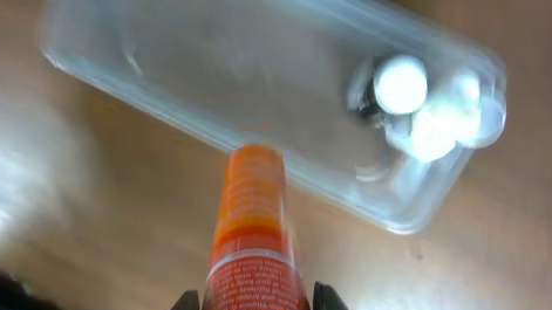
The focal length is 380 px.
Operator: From the camera, how far is the orange tube at pixel (250, 220)? A rough figure will do. Reply in plain English.
Robot: Depth: 11 cm.
Operator: What's the length of the vector from point (148, 145) to the orange tube at pixel (250, 220)? A rough figure will do. Reply in plain English.
Robot: Approximately 31 cm.
Operator: Work out how far point (547, 41) is from point (134, 1). A rough figure will do. Reply in plain English.
Robot: Roughly 38 cm in a straight line.
Operator: Quick one: depth of point (547, 41)? A rough figure will do. Reply in plain English.
Robot: It's 36 cm away.
Operator: Say the depth of point (326, 169). A rough figure will do. Reply in plain English.
Robot: About 38 cm.
Operator: At what distance from the camera does point (184, 116) appear? A rough figure will do. Reply in plain English.
Robot: Approximately 39 cm.
Operator: Compute the norm of the vector from point (307, 170) to point (184, 116). A rough figure will do. Reply in plain English.
Robot: 14 cm
